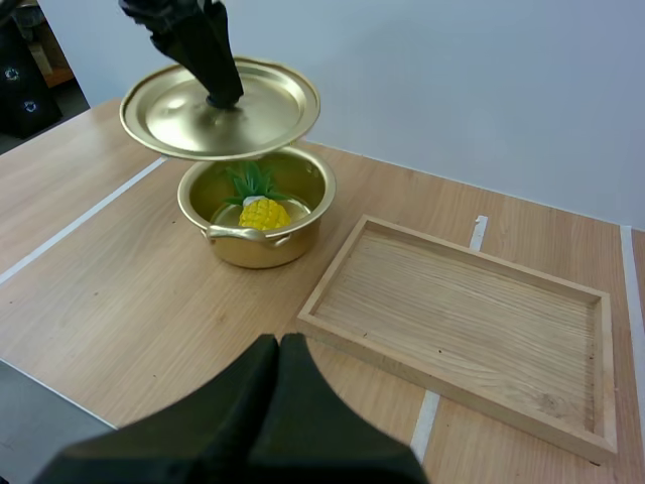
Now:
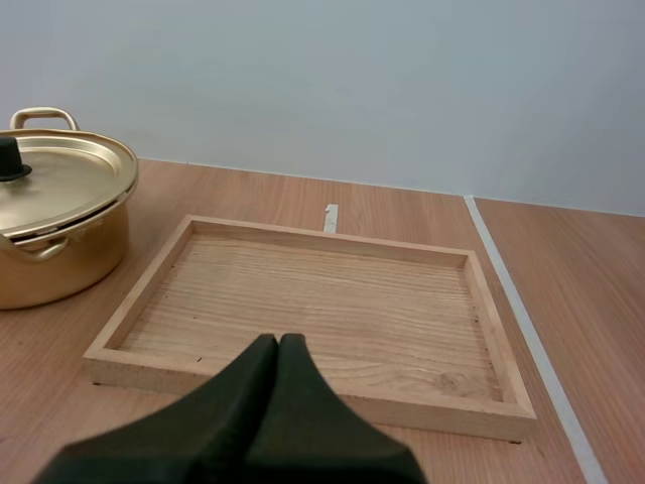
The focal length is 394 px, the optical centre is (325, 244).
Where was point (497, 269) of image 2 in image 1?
[630, 312]
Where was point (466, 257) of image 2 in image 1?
[599, 298]
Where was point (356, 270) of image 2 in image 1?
[492, 287]
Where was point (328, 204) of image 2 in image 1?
[478, 214]
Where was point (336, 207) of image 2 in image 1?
[485, 219]
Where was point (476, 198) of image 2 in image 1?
[634, 230]
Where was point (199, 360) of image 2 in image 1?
[365, 335]
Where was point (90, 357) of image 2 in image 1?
[301, 318]
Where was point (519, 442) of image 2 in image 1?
[598, 464]
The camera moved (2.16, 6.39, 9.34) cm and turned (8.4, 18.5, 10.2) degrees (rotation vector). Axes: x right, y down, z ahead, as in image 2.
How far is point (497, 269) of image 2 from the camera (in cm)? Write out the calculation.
Same point in image 1: (630, 312)
Lens distortion: small
With the camera's turn undone = (630, 312) rotated by (-8.4, -18.5, -10.2) degrees = (478, 319)
Parallax in y = 319 − 269 = 50 px
Pixels from centre = 319 − 244 = 75 px
Depth = (focal length × move down − pixels from centre × move ahead) ÷ parallax = (394 × 6.39 − 75 × 9.34) ÷ 50 = (2517.66 − 700.5) ÷ 50 = 1817.16 ÷ 50 = 36.3 cm
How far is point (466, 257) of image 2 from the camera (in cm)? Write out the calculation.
Same point in image 1: (599, 298)
Lens distortion: small
With the camera's turn undone = (599, 298) rotated by (-8.4, -18.5, -10.2) degrees = (453, 313)
Parallax in y = 313 − 257 = 56 px
Pixels from centre = 313 − 244 = 69 px
Depth = (focal length × move down − pixels from centre × move ahead) ÷ parallax = (394 × 6.39 − 69 × 9.34) ÷ 56 = (2517.66 − 644.46) ÷ 56 = 1873.2 ÷ 56 = 33.5 cm
